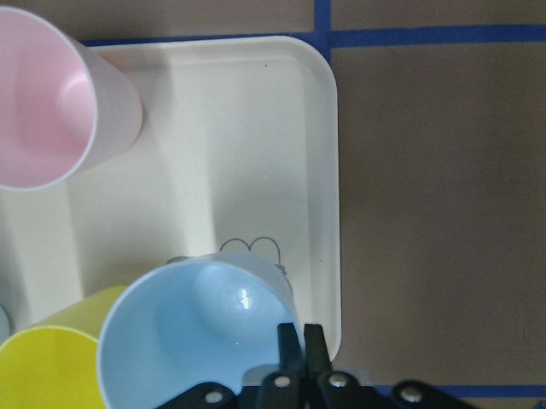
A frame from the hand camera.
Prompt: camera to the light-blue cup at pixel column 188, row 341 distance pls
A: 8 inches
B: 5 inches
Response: A

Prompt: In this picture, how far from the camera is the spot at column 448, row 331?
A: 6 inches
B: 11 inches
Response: B

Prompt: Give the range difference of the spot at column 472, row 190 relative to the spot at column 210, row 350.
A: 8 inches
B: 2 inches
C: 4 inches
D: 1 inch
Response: B

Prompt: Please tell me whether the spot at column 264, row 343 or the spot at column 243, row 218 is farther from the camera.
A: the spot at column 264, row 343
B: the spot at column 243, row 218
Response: B

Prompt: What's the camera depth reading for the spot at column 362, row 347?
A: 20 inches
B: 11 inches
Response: B

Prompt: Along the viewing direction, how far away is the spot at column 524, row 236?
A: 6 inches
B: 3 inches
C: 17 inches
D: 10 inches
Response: D

